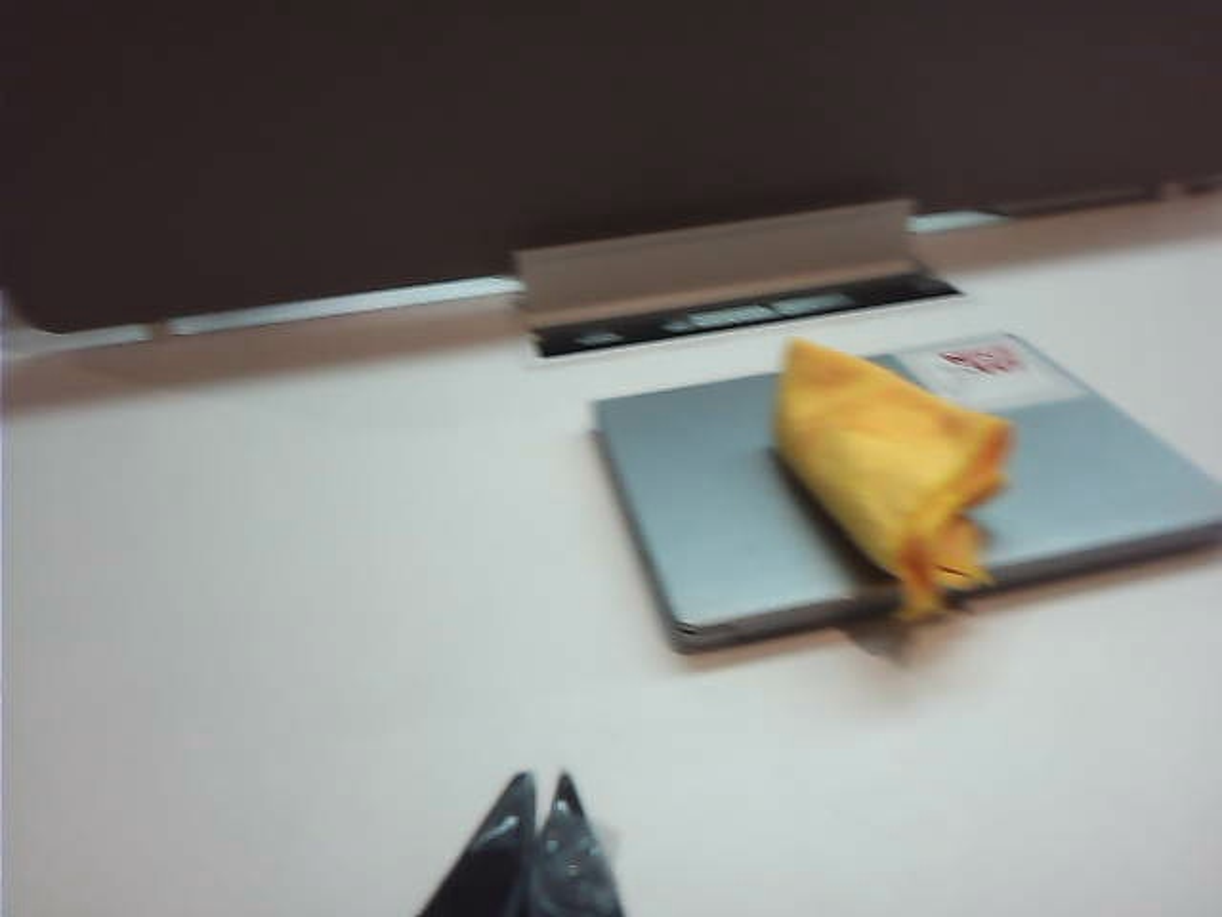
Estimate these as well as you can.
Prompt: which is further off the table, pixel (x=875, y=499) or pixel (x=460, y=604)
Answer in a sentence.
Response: Pixel (x=875, y=499) is higher.

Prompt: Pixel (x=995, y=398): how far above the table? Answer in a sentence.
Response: It's 2.0 cm up.

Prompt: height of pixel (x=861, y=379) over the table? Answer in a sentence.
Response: It's 7.9 cm up.

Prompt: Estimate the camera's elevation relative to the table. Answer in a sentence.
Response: The camera is at 32.6 cm.

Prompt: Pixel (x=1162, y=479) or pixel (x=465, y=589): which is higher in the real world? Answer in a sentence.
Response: It's pixel (x=1162, y=479).

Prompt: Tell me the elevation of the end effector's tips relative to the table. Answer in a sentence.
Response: The drop is 24.1 cm.

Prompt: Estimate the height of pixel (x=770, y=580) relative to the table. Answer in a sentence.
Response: Its height is 2.0 cm.

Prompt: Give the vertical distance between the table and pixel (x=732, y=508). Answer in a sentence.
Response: Its height is 2.0 cm.

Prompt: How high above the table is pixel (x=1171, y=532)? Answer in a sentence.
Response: It's 1.8 cm up.

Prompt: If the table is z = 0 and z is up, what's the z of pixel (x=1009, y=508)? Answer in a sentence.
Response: Its height is 2.0 cm.

